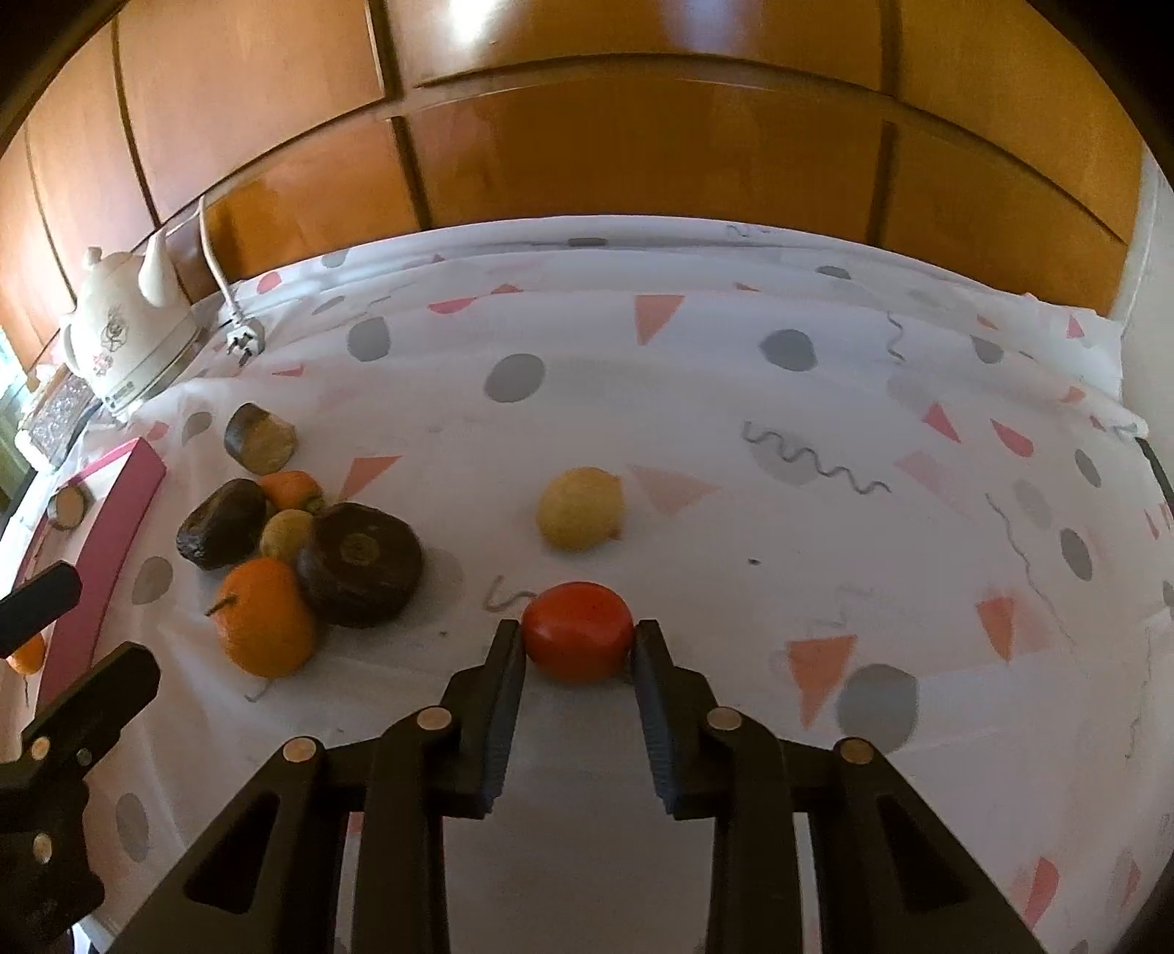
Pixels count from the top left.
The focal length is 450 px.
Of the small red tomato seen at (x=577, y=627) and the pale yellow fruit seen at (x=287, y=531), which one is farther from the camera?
Of the two, the pale yellow fruit seen at (x=287, y=531) and the small red tomato seen at (x=577, y=627), the farther is the pale yellow fruit.
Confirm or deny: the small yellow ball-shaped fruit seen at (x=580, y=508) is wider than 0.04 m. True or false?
False.
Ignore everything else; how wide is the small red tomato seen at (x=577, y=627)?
The physical width of the small red tomato seen at (x=577, y=627) comes out to 0.029 m.
